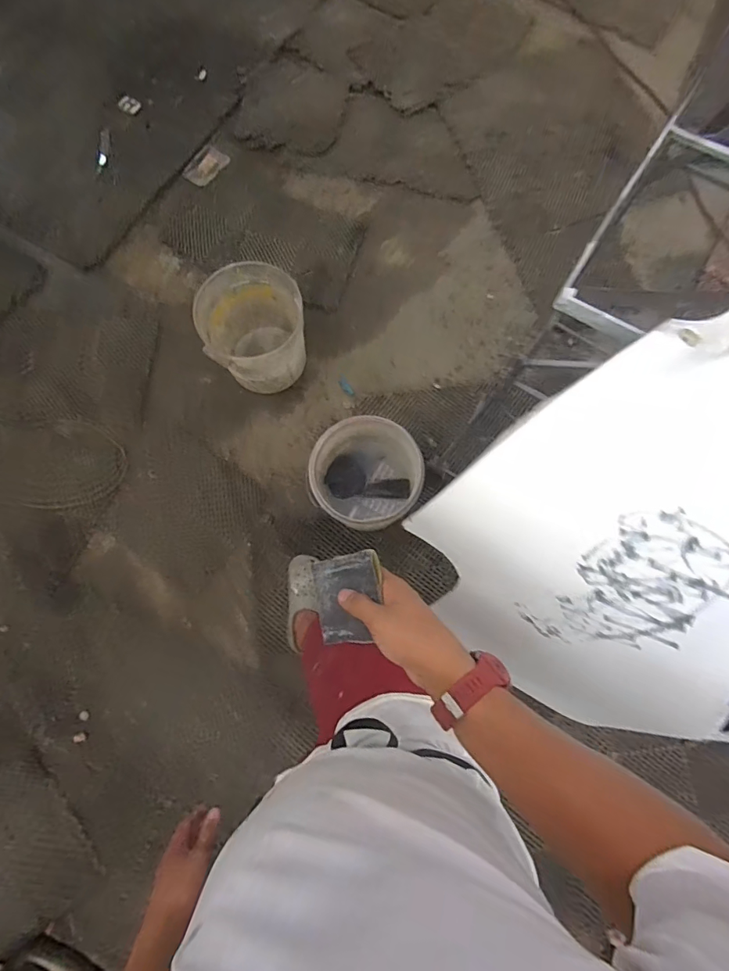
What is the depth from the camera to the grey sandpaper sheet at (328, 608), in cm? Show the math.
Opposite edges: (364, 549), (364, 644)
Physical size across the view: about 10.3 cm
Size in pixels = 644 - 549 = 95 px
Focal length: about 460 px
Distance from the camera = focal length * physical size / size in pixels = 460 * 10.3 / 95 = 49.9 cm
